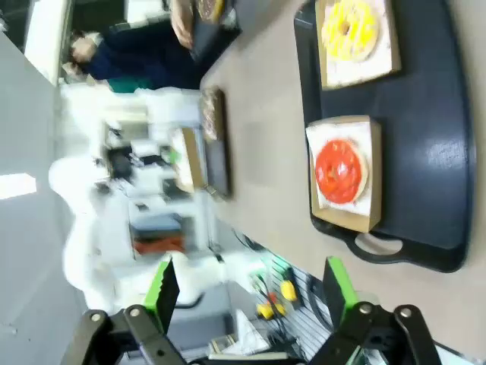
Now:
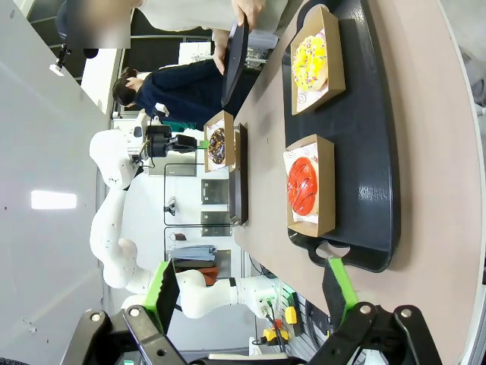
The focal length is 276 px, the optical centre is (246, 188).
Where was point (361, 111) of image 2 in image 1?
[423, 95]
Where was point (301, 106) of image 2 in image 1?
[336, 78]
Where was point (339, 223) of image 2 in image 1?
[386, 215]
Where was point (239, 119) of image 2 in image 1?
[216, 83]
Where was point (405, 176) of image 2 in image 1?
[479, 175]
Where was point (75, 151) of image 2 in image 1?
[29, 130]
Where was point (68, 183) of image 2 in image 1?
[25, 165]
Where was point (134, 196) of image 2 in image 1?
hidden
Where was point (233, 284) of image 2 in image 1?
[221, 261]
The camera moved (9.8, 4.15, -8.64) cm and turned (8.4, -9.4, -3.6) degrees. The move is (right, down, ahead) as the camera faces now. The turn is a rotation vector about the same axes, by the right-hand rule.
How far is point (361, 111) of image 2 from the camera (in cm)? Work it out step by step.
In image 1: (423, 95)
Lens distortion: too large to triangulate
Depth by eye ≈ 31.3 cm
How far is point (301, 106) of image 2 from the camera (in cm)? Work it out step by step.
In image 1: (336, 78)
Lens distortion: too large to triangulate
Depth by eye ≈ 42.9 cm
